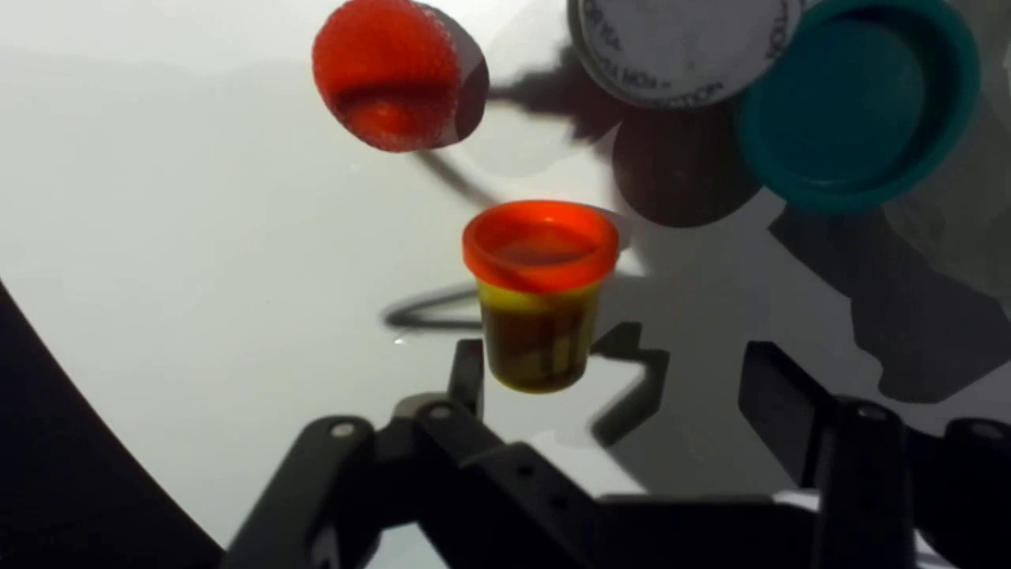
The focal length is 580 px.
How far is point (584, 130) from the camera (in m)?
0.20
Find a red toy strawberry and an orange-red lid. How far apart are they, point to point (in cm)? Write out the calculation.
Red toy strawberry: pixel (384, 54), depth ≈ 15.1 cm
Orange-red lid: pixel (539, 243), depth ≈ 18.7 cm
Gap across the image ≈ 6.3 cm
Depth gap = 18.7 − 15.1 = 3.6 cm
Distance = √(gap across the image² + depth gap²) = √(6.3² + 3.6²) = 7.3 cm
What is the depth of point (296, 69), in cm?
20.2
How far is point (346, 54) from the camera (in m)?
0.15
